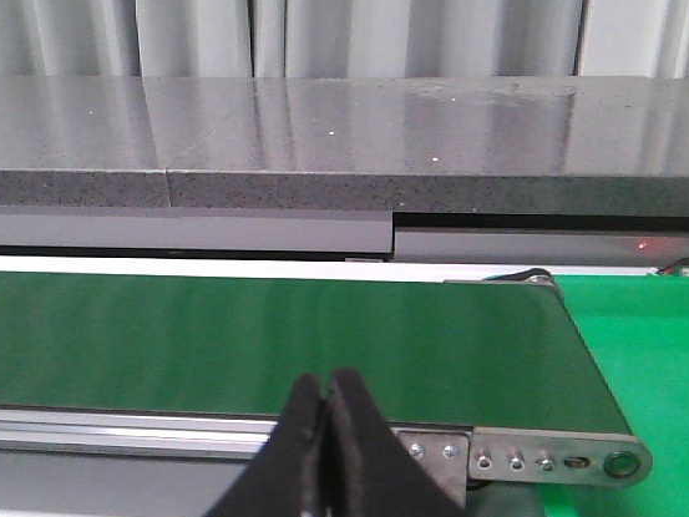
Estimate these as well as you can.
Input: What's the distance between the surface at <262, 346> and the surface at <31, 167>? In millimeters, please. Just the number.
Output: 384
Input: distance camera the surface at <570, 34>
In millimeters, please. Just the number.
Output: 1140
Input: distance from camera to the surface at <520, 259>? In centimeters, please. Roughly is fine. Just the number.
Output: 64
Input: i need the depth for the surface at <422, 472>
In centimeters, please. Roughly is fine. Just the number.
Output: 8
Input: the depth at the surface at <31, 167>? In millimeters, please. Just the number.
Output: 602
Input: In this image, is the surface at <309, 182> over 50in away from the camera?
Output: no
